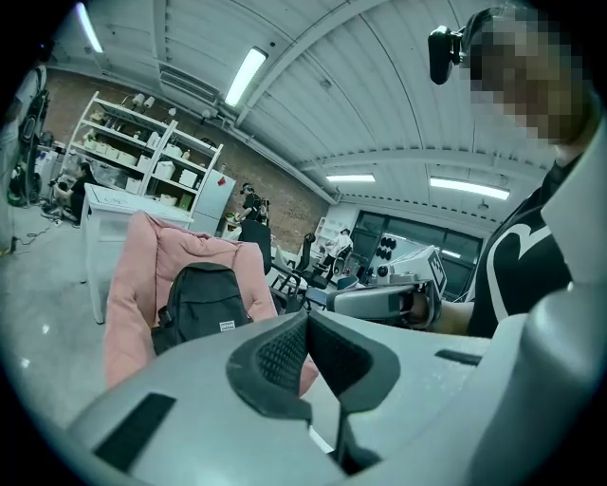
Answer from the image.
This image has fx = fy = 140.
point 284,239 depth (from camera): 4.64 meters
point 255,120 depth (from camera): 2.48 meters
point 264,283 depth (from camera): 0.72 meters
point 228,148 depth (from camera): 2.85 meters
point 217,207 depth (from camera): 2.63 meters
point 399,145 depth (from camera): 1.84 meters
